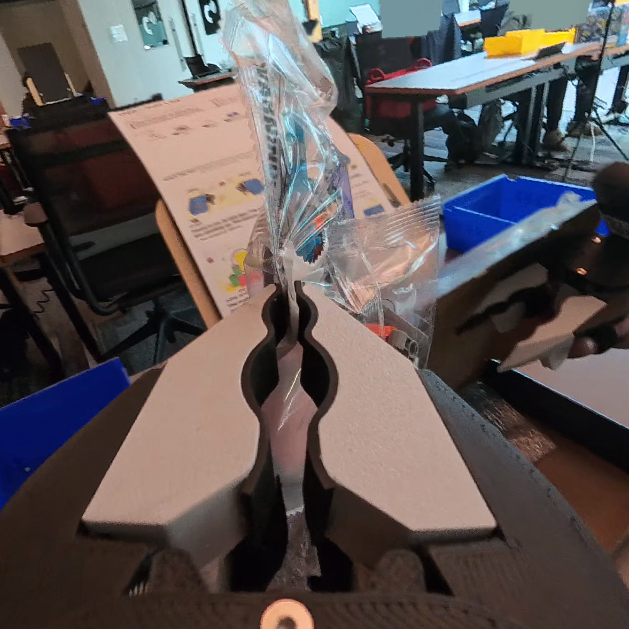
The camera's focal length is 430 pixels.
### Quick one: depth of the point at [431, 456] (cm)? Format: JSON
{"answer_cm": 7.5}

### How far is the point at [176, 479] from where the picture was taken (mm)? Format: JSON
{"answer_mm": 68}

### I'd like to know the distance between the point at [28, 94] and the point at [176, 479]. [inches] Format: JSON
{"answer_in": 235.8}

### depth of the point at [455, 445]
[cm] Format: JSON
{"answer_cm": 7.8}

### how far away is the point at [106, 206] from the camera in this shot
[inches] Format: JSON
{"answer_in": 55.2}

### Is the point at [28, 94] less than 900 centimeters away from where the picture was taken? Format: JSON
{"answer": true}

